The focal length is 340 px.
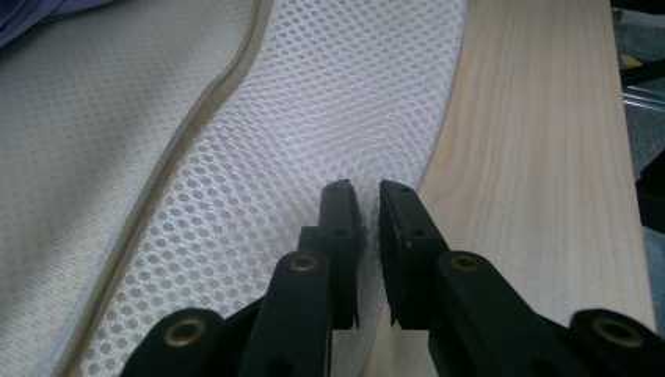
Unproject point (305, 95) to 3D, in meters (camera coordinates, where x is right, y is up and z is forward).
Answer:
(-0.010, 0.034, 0.125)

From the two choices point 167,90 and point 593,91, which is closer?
point 167,90

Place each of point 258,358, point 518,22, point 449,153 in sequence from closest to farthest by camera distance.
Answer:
1. point 258,358
2. point 449,153
3. point 518,22

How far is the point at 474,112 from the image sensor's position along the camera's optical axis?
0.482ft

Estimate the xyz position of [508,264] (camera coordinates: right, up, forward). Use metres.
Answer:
(0.061, -0.026, 0.118)

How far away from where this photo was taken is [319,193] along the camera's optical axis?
4.02 inches

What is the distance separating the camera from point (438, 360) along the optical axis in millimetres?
71

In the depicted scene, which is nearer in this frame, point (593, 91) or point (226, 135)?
point (226, 135)

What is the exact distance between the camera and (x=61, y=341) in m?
0.080

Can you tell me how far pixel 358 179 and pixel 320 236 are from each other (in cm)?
3.5

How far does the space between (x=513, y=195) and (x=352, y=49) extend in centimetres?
8.5

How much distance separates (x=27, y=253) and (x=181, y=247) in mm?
40

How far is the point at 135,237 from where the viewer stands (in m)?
0.092

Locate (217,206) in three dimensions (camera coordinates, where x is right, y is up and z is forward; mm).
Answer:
(-33, -5, 97)

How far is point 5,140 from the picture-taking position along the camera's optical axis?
103 millimetres

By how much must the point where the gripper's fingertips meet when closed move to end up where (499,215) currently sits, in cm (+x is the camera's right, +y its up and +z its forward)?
(5.2, -0.3, 1.2)

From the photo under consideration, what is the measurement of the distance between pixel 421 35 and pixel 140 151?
0.117 meters

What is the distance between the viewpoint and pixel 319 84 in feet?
0.418

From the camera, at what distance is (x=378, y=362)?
86 millimetres

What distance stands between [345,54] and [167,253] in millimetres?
96

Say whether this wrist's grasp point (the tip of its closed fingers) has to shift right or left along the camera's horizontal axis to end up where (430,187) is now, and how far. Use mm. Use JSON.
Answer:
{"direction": "right", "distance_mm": 27}

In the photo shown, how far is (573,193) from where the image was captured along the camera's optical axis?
132 millimetres

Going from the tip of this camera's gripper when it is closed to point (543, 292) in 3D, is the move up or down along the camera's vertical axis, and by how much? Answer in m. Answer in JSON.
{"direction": "down", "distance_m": 0.028}

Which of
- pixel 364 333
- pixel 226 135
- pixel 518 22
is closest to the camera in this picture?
pixel 364 333

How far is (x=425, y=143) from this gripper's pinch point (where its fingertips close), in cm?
3.3
